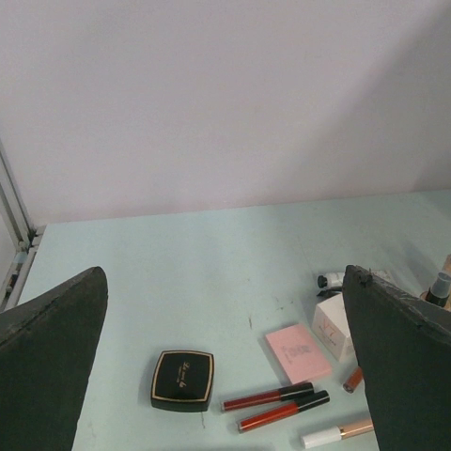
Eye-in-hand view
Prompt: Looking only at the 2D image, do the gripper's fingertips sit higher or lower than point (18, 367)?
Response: higher

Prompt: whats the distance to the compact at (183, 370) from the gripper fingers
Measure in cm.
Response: approximately 33.9cm

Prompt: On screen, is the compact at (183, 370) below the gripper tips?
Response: yes

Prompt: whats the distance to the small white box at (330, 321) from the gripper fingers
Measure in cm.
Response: approximately 35.9cm

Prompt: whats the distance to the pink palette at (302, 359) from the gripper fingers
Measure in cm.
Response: approximately 36.3cm

